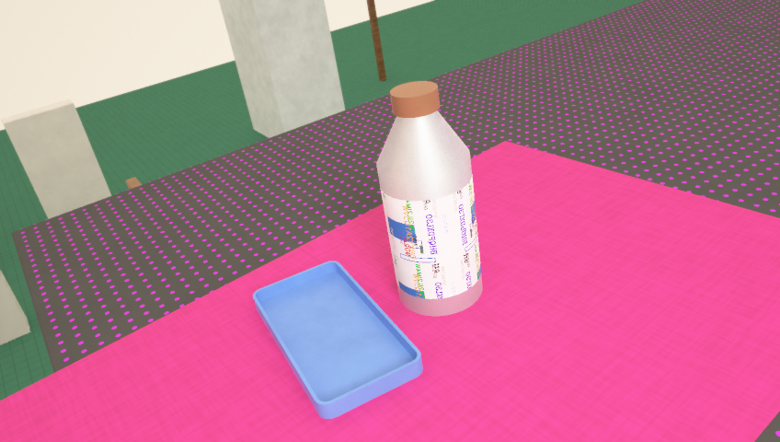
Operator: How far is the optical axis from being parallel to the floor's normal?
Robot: 61°
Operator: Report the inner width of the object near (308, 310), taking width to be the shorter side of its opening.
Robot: 7 centimetres
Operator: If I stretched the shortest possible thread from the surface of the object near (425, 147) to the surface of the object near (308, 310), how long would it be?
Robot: 2 centimetres
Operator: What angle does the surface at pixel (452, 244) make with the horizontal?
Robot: 90°
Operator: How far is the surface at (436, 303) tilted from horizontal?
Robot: 90°
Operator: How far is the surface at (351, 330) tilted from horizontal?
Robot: 0°
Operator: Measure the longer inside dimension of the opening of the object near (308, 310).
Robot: 14 centimetres
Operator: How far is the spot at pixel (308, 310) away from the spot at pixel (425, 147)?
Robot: 16 centimetres
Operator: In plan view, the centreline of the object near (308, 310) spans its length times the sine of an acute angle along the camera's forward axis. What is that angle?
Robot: 62°
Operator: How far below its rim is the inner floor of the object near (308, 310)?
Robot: 1 centimetre
